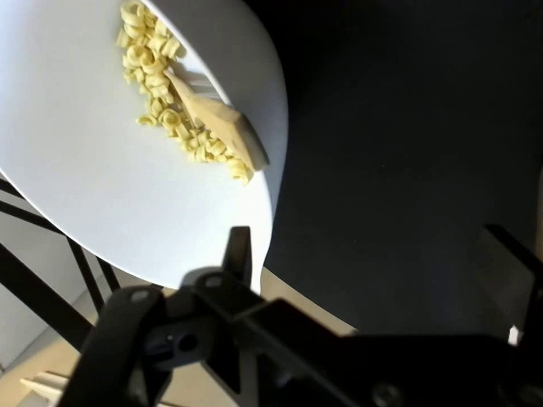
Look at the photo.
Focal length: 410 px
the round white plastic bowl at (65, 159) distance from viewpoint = 41.2 centimeters
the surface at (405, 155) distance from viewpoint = 37.1 centimeters
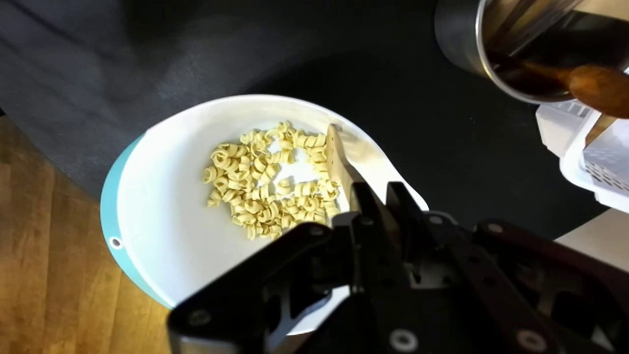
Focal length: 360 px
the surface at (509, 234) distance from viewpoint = 11.8 centimeters
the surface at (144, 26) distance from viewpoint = 45.3 centimeters
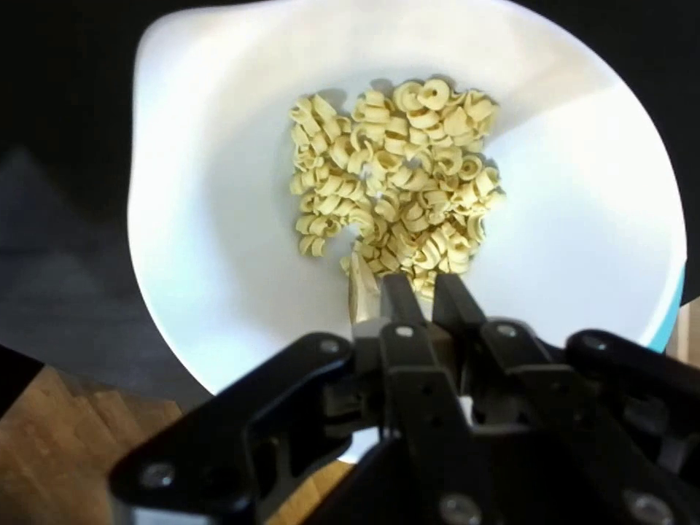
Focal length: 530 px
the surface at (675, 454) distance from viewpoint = 10.7 centimeters
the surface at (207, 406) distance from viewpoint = 10.0 centimeters
